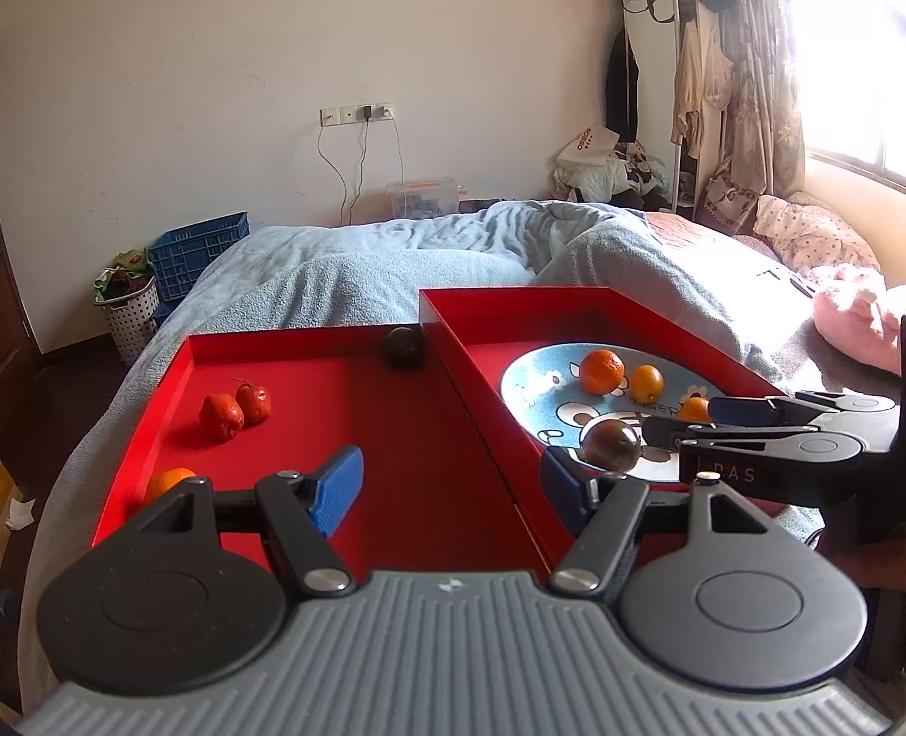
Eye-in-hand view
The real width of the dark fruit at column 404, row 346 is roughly 4 centimetres.
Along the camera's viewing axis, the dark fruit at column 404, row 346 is 39 centimetres out.
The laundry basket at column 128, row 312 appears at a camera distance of 140 centimetres.
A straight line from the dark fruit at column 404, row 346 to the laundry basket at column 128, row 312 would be 167 centimetres long.
